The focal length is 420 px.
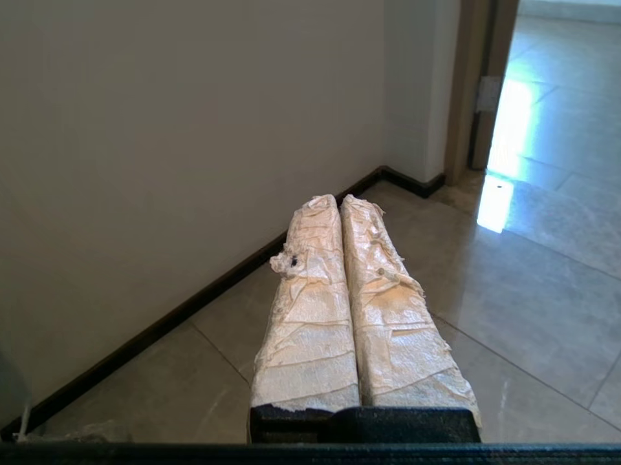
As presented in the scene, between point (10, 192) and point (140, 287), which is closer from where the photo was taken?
point (10, 192)

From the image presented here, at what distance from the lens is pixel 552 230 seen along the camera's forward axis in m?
1.134

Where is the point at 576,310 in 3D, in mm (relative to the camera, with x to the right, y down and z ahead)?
(590, 174, 938)

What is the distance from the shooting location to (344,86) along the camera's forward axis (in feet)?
3.564

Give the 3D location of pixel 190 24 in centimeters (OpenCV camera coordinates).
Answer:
(-21.5, -37.0, 74.1)

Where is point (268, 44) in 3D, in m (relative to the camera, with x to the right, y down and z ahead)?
(-0.089, -0.392, 0.872)

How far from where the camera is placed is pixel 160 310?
97.0 cm

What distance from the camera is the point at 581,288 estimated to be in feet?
3.222

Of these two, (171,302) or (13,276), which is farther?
(171,302)

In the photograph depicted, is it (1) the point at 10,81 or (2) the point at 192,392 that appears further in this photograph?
(2) the point at 192,392

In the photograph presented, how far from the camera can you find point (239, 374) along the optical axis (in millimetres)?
900

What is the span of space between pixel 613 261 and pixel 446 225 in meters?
0.403

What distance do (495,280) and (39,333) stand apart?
0.997 m

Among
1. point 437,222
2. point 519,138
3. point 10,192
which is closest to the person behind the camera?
point 10,192

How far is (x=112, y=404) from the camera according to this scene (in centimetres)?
87.2

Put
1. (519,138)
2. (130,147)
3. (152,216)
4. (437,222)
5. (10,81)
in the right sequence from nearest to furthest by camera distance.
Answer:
(10,81) → (130,147) → (152,216) → (437,222) → (519,138)

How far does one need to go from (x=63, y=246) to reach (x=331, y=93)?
2.299ft

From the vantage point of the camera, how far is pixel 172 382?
899 mm

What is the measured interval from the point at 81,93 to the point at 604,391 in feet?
3.512

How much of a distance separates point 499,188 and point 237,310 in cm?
86.7

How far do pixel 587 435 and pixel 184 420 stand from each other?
747 mm

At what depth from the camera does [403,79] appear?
1150 mm

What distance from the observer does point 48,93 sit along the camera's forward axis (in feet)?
2.072
